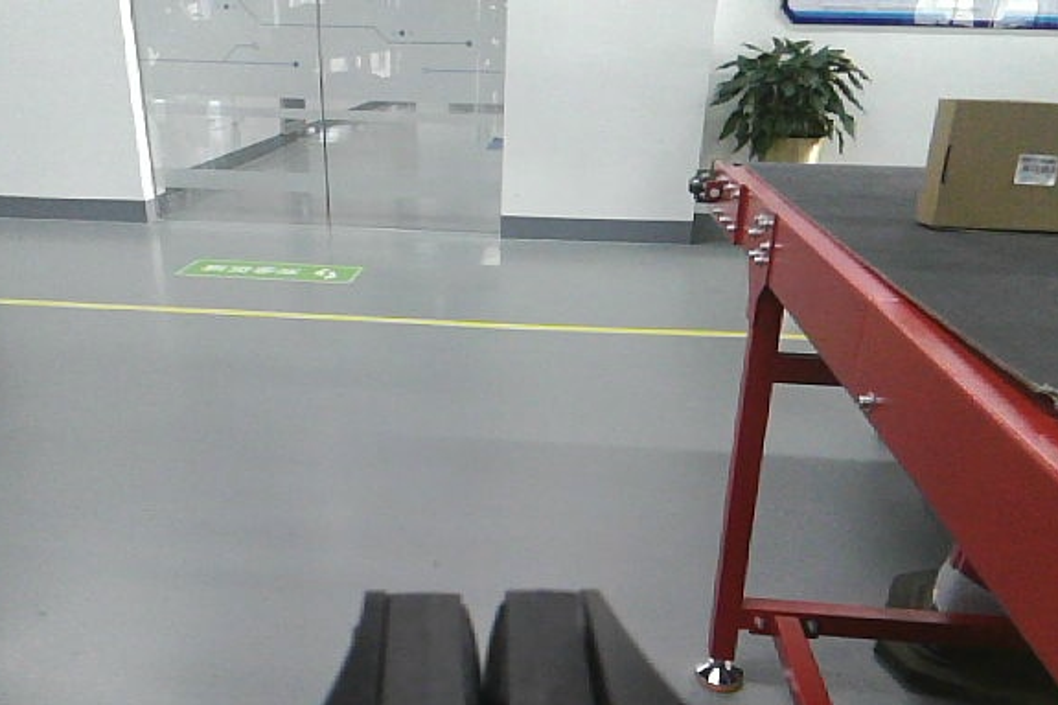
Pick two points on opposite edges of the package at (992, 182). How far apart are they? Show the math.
Physical size ≈ 13.8 cm
Opposite edges: (991, 229), (996, 100)
Size in the image = √((996 − 991)² + (229 − 100)²) = 129 px
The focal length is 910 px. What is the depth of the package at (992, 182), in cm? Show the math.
Depth = focal length × physical size ÷ size in the image = 910 × 13.8 ÷ 129 = 97.3 cm
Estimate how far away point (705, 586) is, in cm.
171.6
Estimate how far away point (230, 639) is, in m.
1.553
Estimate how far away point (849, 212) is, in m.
1.107
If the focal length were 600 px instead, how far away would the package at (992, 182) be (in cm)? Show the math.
Depth = focal length × physical size ÷ size in the image = 600 × 13.8 ÷ 129 = 64.2 cm
